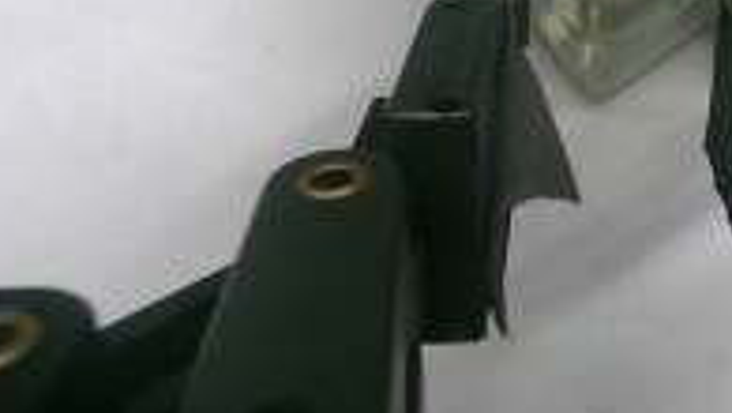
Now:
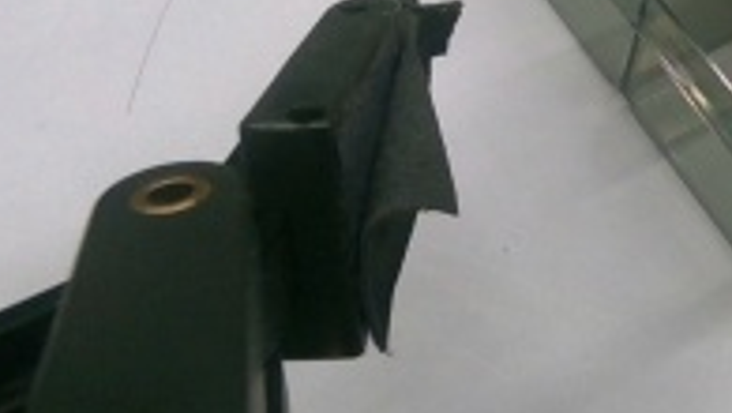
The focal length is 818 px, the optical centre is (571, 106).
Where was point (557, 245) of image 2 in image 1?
[328, 38]
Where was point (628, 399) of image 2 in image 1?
hidden
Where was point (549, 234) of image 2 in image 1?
[320, 27]
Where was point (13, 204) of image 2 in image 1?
out of view
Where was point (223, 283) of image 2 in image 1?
on the gripper
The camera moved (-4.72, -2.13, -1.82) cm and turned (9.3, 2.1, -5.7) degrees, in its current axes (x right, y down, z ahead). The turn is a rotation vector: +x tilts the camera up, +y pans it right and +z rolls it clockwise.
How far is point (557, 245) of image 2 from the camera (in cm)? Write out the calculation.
Match in image 1: (328, 38)
Lens distortion: small
Without the rotation = (328, 38) rotated by (-9.3, -2.1, 5.7) degrees = (297, 145)
Disparity in x = 297 - 557 = -260 px
Pixels from centre = 297 - 571 = -274 px
Depth = (focal length * move right - pixels from centre * move ahead) / disparity = (818 * (-4.72) - (-274) * (-1.82)) / (-260) = (-3860.96 - 498.68) / (-260) = -4359.64 / (-260) = 16.8 cm
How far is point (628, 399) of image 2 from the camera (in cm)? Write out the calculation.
Match in image 1: hidden, so can't triangulate
Depth: about 15.3 cm
